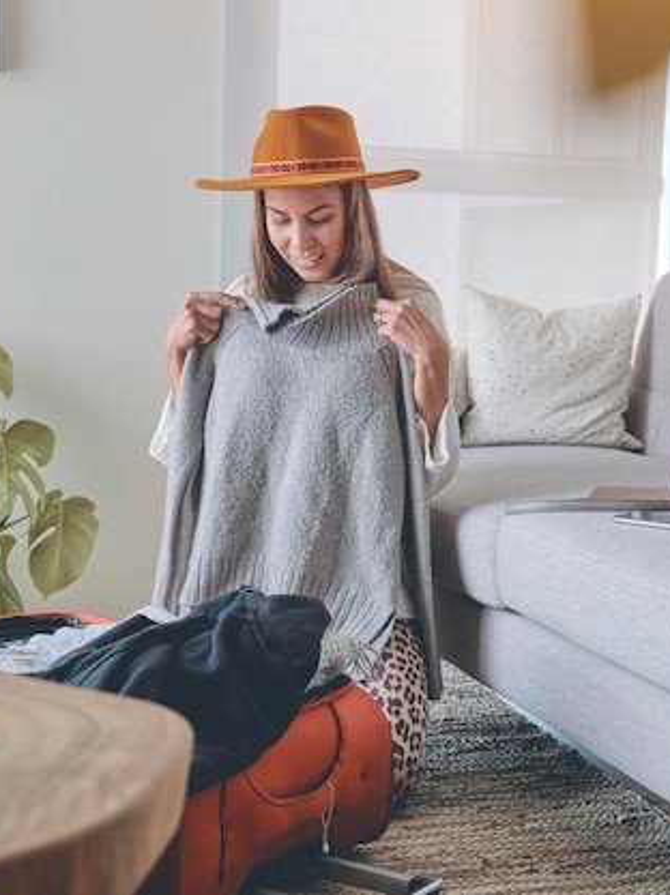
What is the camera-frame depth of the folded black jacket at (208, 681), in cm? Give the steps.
Edges: (328, 612), (188, 791)
Actual span parallel to the image plane: about 26.3 cm
Span in pixels = sqrt((328 - 188)^2 + (791 - 612)^2) = 227 px
Focal length: about 1610 px
Depth = focal length * actual span / span in pixels = 1610 * 26.3 / 227 = 186.5 cm
